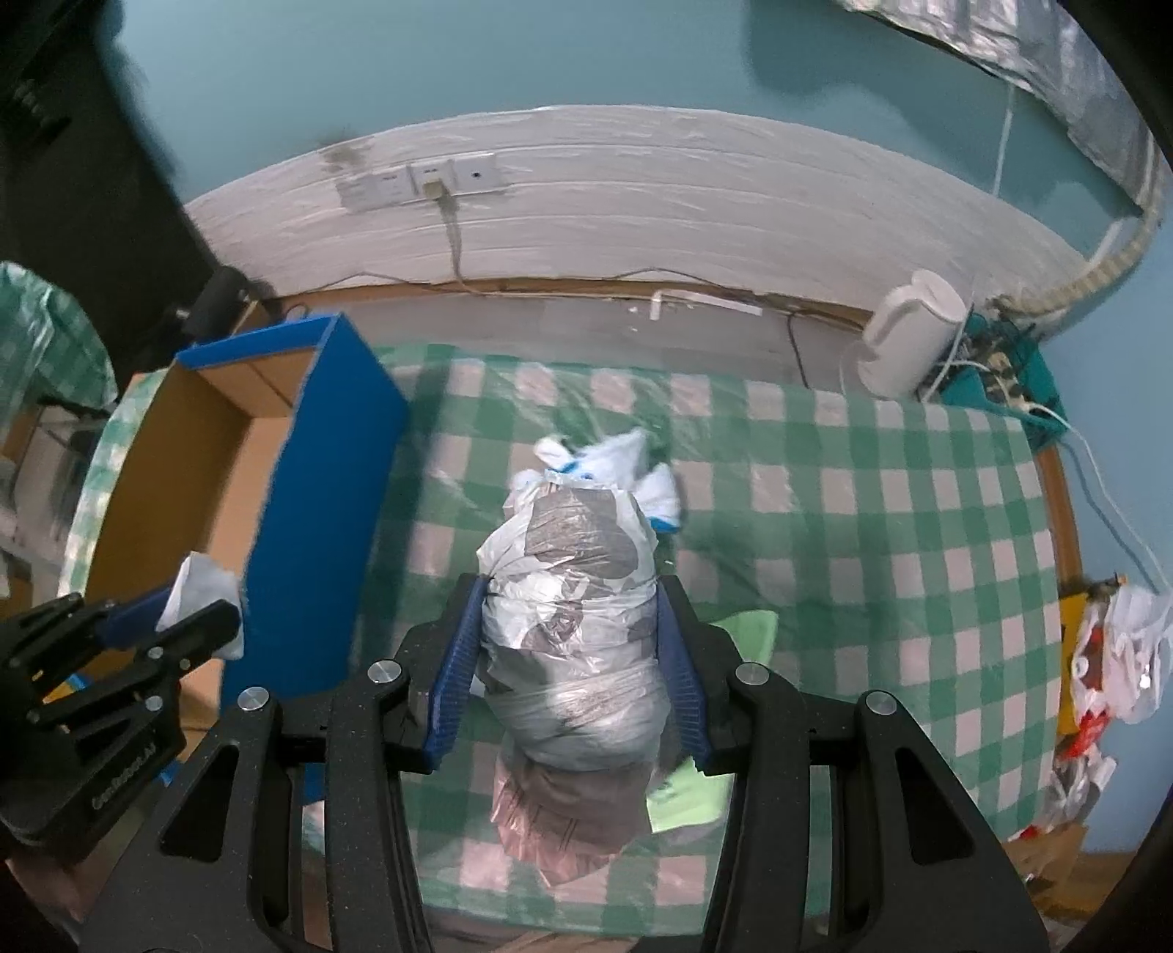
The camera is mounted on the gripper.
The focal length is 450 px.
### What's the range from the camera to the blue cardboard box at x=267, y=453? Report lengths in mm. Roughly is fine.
356 mm

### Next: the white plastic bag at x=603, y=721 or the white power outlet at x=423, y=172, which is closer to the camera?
The white plastic bag

